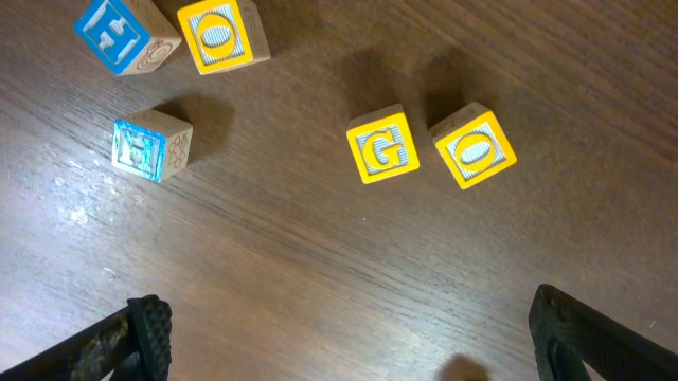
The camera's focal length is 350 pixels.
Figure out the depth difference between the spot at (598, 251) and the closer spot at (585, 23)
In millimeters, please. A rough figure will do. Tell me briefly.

About 46mm.

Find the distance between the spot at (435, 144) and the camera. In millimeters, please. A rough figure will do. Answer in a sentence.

It's about 170mm away.

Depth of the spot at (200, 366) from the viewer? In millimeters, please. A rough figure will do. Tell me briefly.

Somewhere near 300mm.

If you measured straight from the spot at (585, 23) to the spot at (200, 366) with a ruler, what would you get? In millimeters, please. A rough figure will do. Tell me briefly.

approx 365mm

